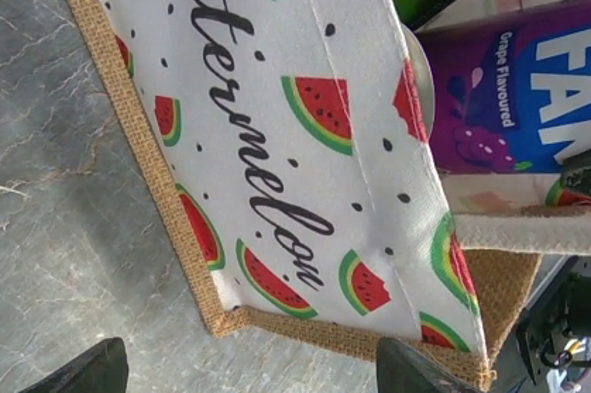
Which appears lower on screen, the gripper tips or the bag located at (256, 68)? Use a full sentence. The gripper tips are lower in the 2D image.
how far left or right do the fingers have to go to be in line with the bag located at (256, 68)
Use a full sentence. In the left-right direction, the bag is displaced from the claw by 0.1 in to the right.
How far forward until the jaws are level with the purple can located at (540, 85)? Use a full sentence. Ignoring sideways offset, the purple can located at (540, 85) is ahead of the fingertips along the tool axis by 3.7 in.
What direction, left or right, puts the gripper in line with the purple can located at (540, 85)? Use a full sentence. Aligning the TCP with the purple can located at (540, 85) requires a shift to the right.
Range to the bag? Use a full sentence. The bag has a depth from the camera of 7.1 in.
